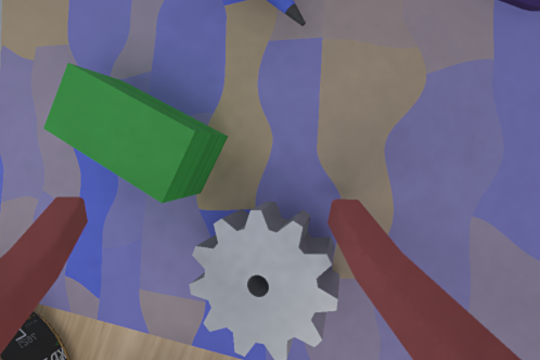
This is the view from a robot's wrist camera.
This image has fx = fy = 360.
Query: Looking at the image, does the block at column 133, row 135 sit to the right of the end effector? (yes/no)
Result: No.
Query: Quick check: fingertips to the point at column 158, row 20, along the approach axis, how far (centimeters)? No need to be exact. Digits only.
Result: 7
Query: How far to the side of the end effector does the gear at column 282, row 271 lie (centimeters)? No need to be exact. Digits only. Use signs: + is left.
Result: -2
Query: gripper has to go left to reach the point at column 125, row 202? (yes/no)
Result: Yes.
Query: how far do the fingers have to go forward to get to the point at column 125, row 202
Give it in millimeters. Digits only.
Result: 40
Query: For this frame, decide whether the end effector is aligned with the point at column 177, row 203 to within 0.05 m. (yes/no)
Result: Yes.
